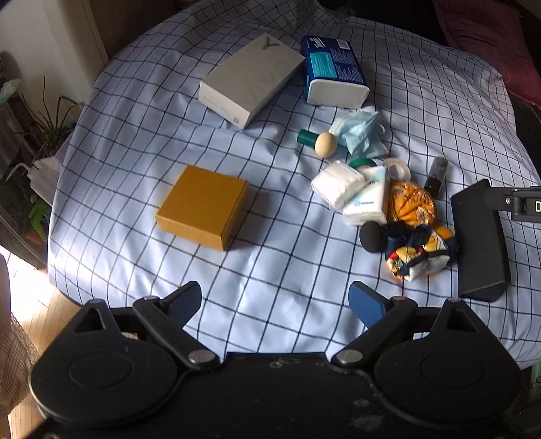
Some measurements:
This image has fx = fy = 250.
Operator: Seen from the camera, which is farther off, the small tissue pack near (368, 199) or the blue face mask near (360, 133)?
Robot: Farther: the blue face mask
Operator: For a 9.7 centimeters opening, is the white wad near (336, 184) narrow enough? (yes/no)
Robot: Yes
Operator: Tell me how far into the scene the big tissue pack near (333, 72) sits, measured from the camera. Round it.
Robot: It's roughly 35 centimeters from the lens.
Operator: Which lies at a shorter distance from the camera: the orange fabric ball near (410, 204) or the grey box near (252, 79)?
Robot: Looks like the orange fabric ball.
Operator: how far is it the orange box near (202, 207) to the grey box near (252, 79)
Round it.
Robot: Estimated: 22 centimeters.
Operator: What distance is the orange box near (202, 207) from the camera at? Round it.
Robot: Roughly 27 centimeters from the viewpoint.
